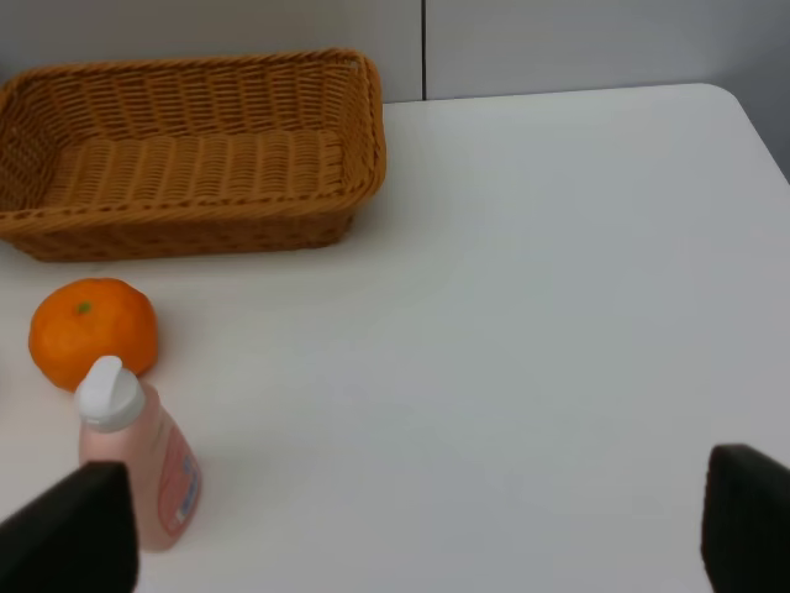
1. How much reach is still needed along the approach axis to get level with the orange located at (91, 330), in cm?
Looks like 30.6 cm.
2. If you want to line up with the orange located at (91, 330), is it a left or a right move?
Left!
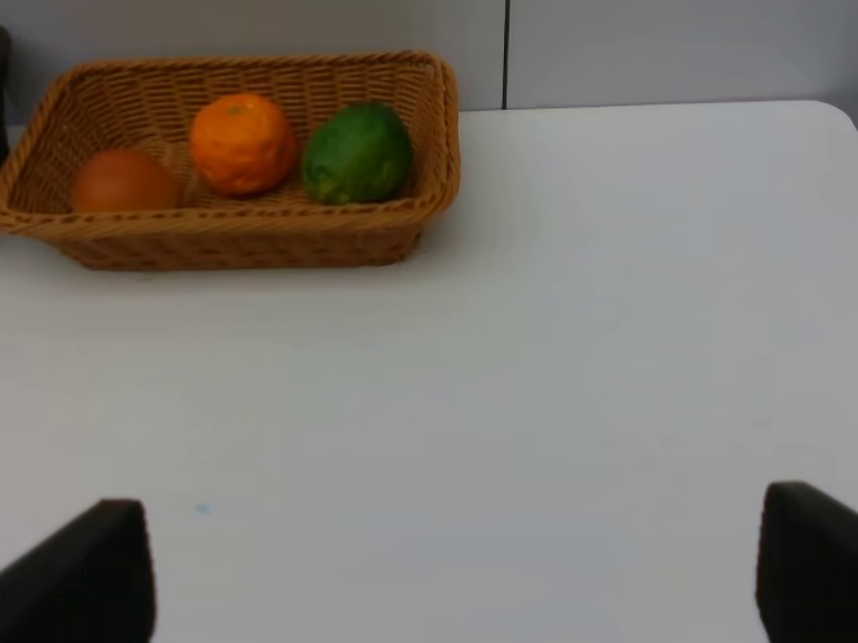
3. How much reach is still needed along the approach axis to get level with the tan basket located at (229, 228), in cm?
Looks like 36.9 cm.
4. If you want to line up with the tan basket located at (229, 228), is it a left or a right move?
Left!
